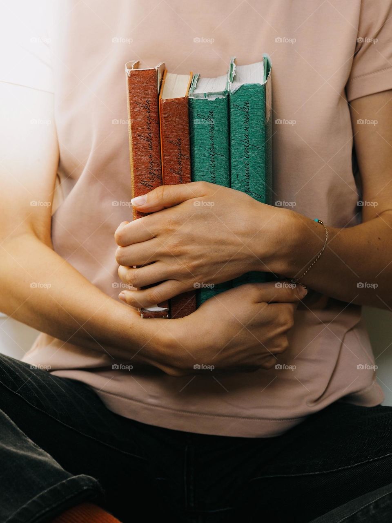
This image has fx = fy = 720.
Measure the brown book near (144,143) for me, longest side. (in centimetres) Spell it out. Twenty centimetres.
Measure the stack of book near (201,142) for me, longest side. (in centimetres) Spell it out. Eighteen centimetres.
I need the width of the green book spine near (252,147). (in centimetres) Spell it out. Three centimetres.
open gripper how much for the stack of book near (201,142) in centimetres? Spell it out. Eleven centimetres.
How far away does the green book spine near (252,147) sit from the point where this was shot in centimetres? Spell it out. Fifty-six centimetres.
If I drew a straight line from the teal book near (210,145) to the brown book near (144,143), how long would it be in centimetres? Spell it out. Five centimetres.
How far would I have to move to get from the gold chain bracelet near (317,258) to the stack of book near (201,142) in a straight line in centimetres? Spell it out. Fourteen centimetres.
